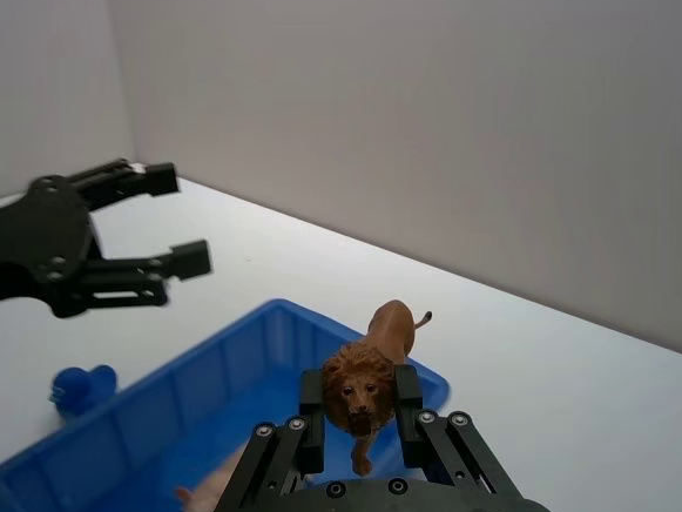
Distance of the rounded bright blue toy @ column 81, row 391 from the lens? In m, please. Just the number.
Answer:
0.361
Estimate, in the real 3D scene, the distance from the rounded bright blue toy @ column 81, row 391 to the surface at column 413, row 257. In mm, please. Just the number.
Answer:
420
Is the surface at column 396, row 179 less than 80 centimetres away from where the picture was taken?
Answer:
Yes.
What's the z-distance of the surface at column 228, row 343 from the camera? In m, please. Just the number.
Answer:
0.372
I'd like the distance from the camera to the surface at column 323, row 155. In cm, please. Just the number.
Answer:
65.5
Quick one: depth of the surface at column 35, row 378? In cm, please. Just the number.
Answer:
41.5
